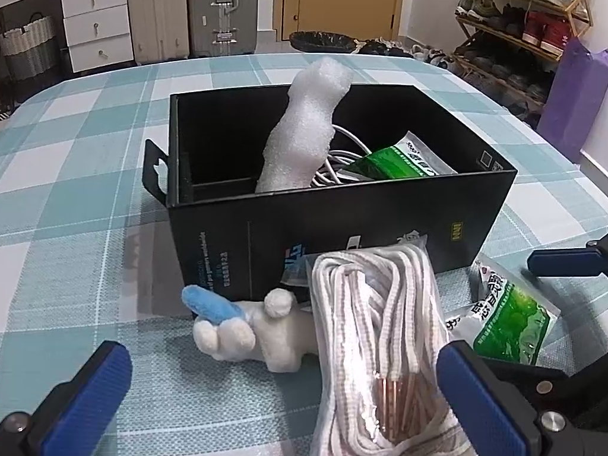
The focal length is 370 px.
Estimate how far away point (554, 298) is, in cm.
19.8
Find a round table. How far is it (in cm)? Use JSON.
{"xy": [9, 223], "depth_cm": 22.5}
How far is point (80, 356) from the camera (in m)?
0.158
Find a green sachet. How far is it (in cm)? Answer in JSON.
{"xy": [398, 161], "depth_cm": 21.0}
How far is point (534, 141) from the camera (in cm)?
37.5
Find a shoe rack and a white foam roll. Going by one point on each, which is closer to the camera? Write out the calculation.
Shoe rack: pixel (519, 3), depth ≈ 117.8 cm
White foam roll: pixel (303, 128), depth ≈ 19.0 cm
Depths: 19.0 < 117.8
Closer to the camera: white foam roll
